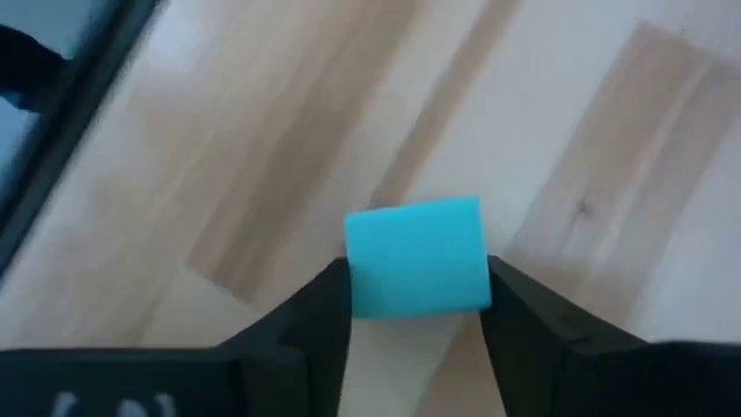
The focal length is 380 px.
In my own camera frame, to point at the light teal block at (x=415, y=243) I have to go up.
